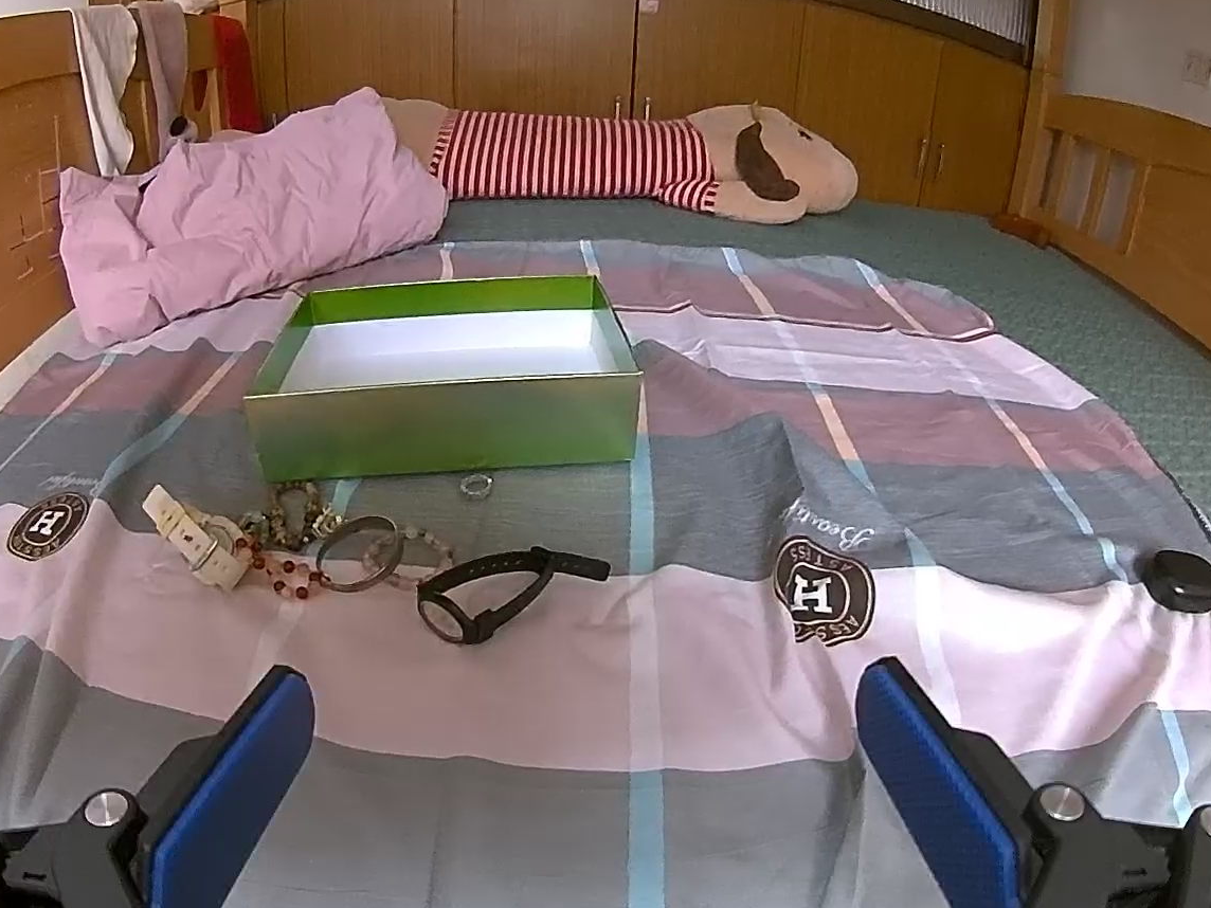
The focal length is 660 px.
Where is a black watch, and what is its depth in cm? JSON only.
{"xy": [440, 612], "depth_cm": 35.9}
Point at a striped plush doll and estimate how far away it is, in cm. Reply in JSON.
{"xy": [746, 162], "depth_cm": 105.4}
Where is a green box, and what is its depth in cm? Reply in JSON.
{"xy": [541, 386], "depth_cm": 42.5}
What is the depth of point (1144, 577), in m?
0.377
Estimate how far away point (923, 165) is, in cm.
133.2
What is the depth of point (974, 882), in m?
0.061
